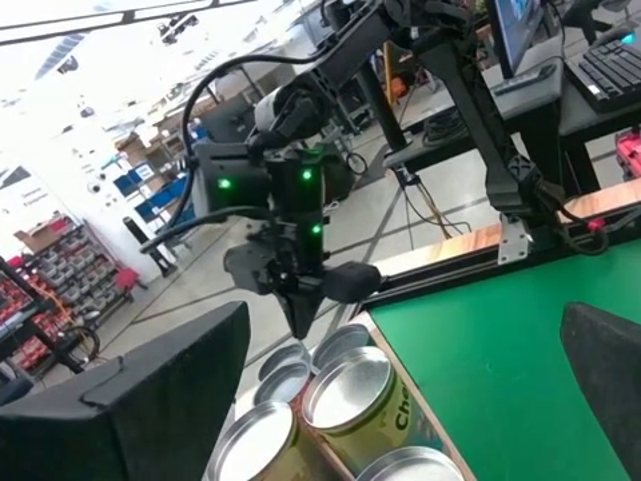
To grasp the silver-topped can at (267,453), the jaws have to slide left.
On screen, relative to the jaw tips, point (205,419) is lower.
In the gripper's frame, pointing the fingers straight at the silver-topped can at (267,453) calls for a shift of 0.075 meters to the left and 0.164 meters down.
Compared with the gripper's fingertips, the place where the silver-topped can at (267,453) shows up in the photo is lower.
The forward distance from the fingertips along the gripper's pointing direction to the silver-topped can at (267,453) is 0.117 meters.
